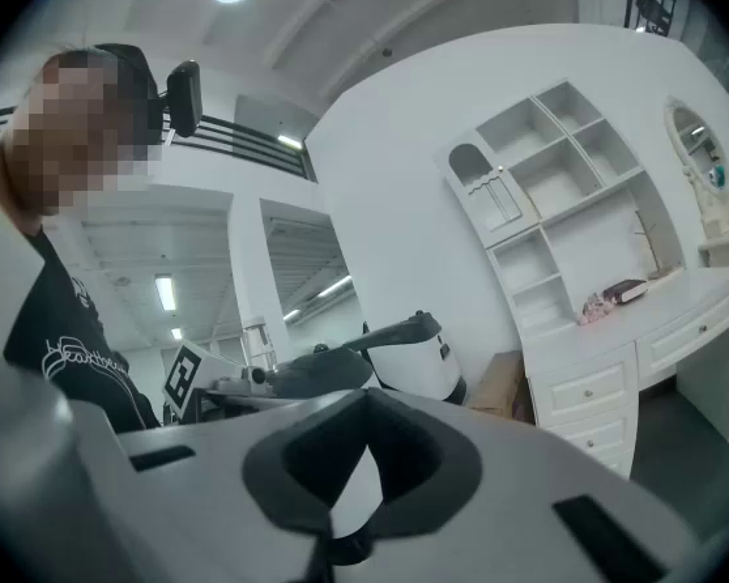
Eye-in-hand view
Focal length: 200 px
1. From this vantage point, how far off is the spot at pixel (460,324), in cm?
about 119.1 centimetres
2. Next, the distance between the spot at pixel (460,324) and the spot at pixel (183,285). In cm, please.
about 315.6 centimetres
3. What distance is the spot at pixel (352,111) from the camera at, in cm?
about 158.5 centimetres
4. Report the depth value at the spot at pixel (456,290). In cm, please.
about 119.7 centimetres
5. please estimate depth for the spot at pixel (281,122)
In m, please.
about 2.176 metres
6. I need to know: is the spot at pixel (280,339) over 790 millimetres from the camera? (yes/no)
yes
